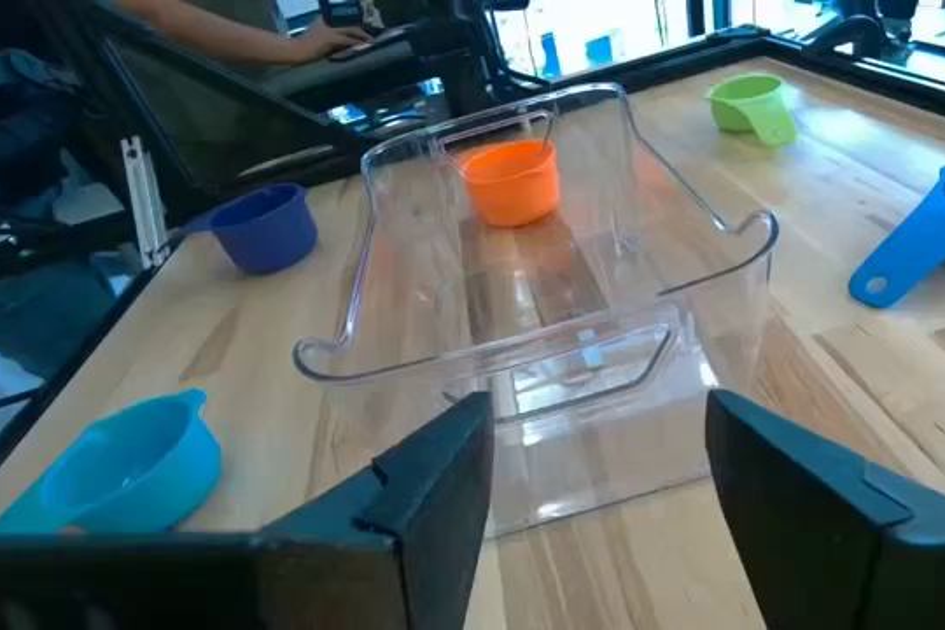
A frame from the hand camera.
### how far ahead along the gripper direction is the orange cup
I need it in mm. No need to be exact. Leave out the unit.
402

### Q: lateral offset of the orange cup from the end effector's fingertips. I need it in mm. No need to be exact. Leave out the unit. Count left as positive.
+49

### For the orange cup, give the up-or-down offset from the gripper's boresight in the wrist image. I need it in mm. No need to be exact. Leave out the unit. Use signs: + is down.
-4

